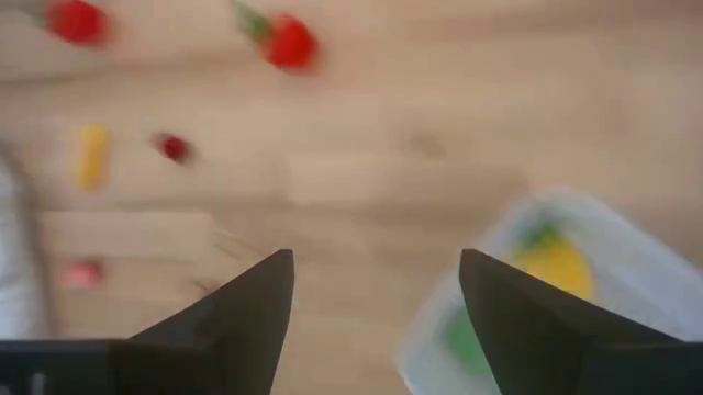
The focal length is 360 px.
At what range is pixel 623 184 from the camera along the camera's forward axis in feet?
0.815

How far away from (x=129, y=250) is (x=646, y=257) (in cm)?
44.8

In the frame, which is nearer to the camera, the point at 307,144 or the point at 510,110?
the point at 510,110

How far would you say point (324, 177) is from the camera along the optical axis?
30.1 centimetres

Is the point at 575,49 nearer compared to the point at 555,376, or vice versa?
the point at 555,376

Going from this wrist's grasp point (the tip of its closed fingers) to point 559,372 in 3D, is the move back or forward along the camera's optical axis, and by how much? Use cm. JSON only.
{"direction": "back", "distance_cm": 4.4}

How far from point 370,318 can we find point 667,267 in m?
0.217

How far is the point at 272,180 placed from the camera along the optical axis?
31.3 centimetres

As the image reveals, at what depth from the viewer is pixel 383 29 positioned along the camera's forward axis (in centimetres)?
27.4

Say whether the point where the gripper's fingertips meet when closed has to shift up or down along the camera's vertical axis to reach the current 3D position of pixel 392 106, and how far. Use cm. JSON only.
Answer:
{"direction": "up", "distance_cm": 9.1}

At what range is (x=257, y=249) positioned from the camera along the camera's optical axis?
326 millimetres

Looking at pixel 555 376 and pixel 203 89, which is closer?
pixel 555 376

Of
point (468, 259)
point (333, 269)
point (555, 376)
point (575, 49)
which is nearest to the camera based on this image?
point (555, 376)

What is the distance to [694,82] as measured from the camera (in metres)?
0.232

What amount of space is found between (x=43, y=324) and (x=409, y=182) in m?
0.425

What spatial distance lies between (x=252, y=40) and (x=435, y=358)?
314 millimetres

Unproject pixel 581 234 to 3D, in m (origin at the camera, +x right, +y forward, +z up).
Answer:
(0.159, 0.240, -0.024)

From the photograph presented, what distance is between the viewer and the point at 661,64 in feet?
0.769

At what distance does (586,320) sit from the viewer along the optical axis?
63 mm

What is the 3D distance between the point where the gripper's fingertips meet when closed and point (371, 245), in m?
0.191

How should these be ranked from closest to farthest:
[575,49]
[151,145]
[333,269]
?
[575,49] → [333,269] → [151,145]

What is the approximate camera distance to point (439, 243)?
0.935ft

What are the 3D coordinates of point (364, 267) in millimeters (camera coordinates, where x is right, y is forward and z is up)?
(14, 303, -58)

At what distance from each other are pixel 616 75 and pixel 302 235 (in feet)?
0.864

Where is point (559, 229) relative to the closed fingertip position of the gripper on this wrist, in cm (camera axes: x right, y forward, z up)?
(13.4, 13.1, -0.3)

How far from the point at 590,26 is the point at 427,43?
11.0 centimetres

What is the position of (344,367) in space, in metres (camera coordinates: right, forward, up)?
(-0.003, 0.320, -0.152)
